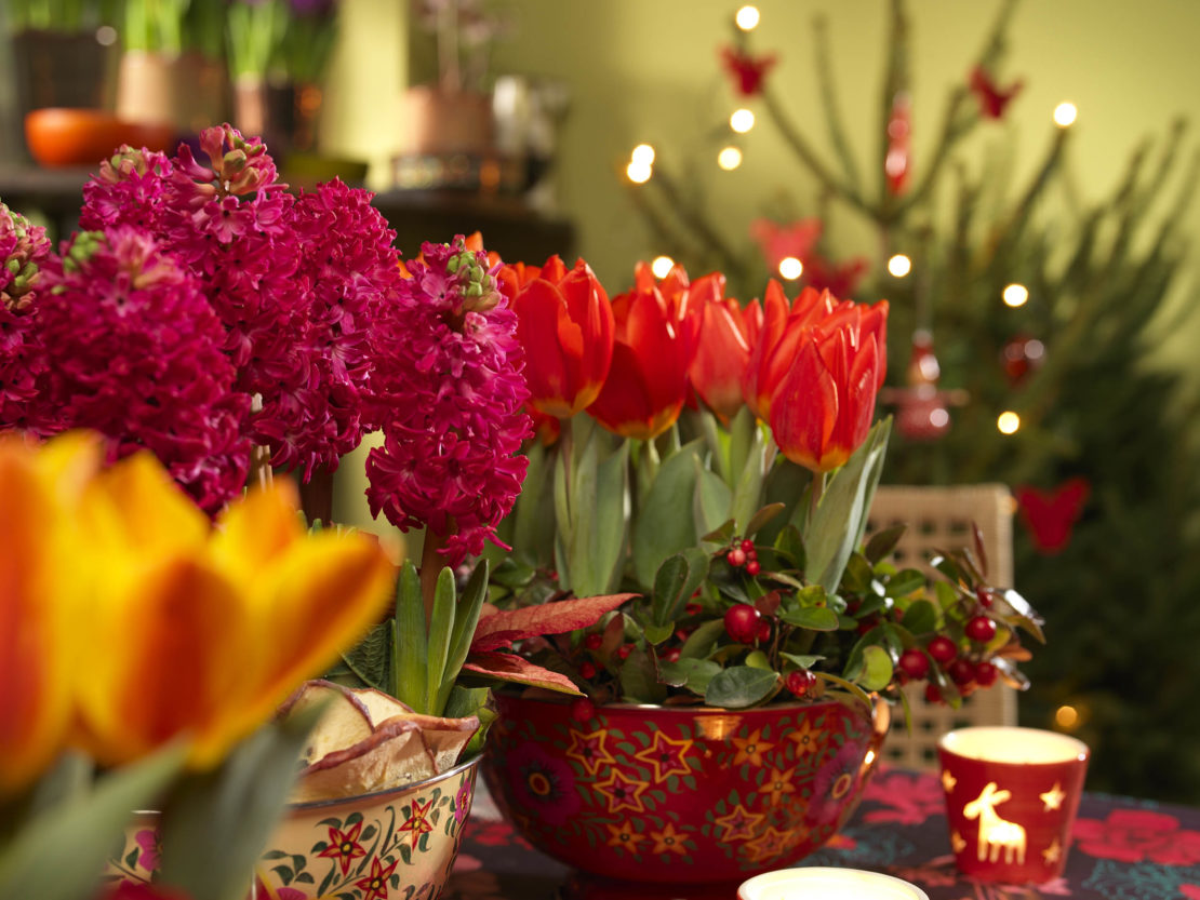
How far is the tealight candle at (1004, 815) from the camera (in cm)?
62.1
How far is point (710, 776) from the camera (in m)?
0.52
